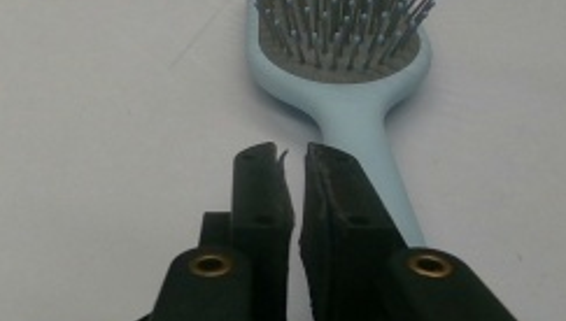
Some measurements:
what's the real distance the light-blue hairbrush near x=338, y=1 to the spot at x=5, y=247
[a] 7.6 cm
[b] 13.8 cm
b
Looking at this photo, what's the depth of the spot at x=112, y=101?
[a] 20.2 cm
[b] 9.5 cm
a
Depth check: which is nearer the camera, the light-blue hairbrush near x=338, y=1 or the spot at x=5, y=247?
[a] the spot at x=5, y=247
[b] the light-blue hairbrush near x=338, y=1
a
